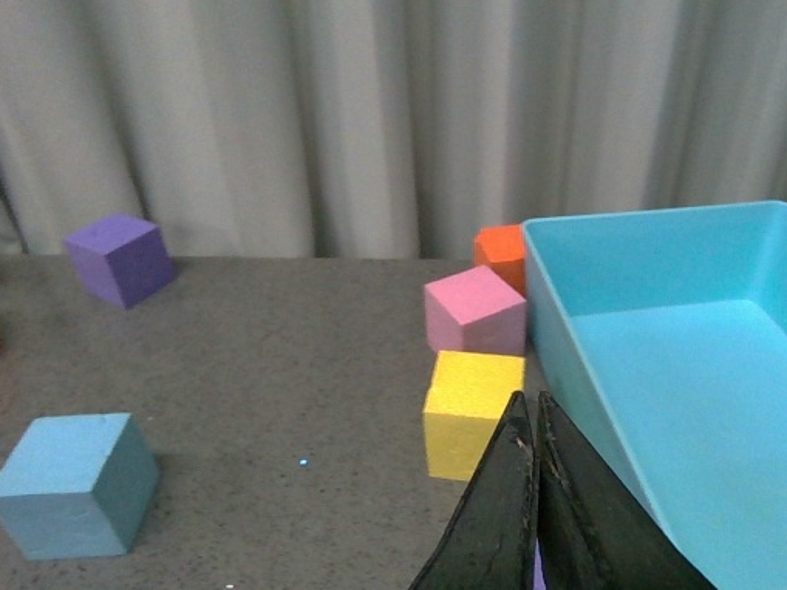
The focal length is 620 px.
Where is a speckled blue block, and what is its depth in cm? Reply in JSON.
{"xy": [70, 495], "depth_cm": 32.9}
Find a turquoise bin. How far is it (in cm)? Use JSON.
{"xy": [767, 393], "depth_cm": 47.4}
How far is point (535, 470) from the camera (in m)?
0.081
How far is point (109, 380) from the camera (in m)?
0.494
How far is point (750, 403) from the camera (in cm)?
46.5
